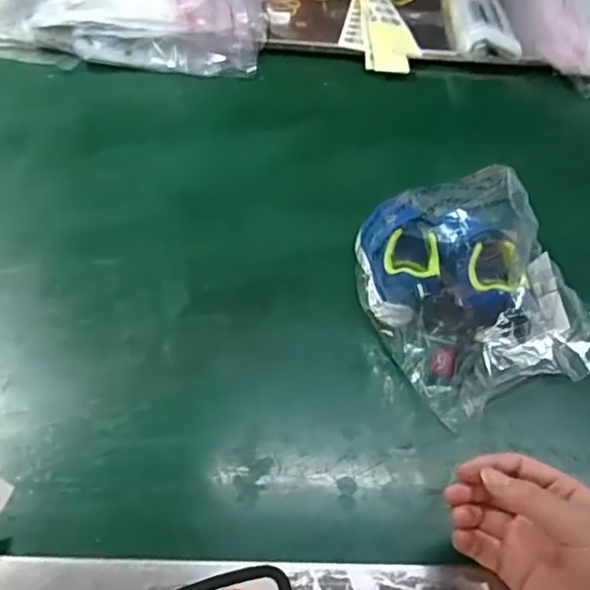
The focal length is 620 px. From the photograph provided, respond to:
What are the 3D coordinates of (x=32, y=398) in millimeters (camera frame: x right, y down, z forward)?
(-211, 83, 495)

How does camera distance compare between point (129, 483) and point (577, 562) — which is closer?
point (577, 562)

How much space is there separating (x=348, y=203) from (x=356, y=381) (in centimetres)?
25.2

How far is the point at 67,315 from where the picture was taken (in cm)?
56.2

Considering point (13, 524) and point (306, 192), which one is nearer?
point (13, 524)

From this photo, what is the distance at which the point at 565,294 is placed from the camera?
54.0 centimetres

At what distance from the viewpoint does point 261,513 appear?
44.7cm

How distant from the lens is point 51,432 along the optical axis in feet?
1.560

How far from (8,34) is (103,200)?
430 millimetres

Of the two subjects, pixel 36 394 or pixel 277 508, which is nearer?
pixel 277 508

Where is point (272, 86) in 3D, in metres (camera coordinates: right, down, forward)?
(-0.033, -0.305, 0.899)

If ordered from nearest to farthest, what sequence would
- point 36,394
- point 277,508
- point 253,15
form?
point 277,508 → point 36,394 → point 253,15

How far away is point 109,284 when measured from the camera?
587 mm

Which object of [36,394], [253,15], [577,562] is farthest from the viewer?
[253,15]

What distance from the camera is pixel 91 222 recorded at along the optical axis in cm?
64.2

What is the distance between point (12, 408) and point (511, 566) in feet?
1.249

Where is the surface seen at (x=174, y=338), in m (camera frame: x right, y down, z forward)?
(-0.107, 0.038, 0.547)

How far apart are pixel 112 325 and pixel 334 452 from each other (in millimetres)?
228

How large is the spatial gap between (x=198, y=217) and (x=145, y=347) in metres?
0.178

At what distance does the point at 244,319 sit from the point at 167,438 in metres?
0.135

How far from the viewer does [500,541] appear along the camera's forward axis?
40.5cm

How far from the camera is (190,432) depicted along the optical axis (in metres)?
0.485

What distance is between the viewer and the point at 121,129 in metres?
0.755
